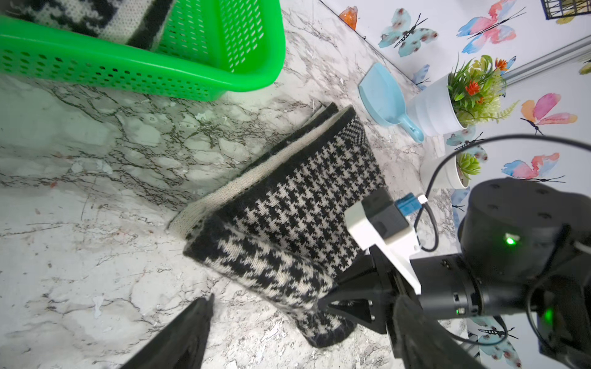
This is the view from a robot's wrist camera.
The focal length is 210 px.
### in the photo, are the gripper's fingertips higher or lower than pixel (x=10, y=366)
Higher

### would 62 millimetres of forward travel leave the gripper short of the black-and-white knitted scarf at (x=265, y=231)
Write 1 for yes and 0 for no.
1

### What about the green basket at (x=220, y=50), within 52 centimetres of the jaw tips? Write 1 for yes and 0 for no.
1

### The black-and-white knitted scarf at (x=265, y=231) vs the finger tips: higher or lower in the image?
Higher

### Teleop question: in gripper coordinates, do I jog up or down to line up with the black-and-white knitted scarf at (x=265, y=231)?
Down

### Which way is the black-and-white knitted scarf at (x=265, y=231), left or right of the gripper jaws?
Left

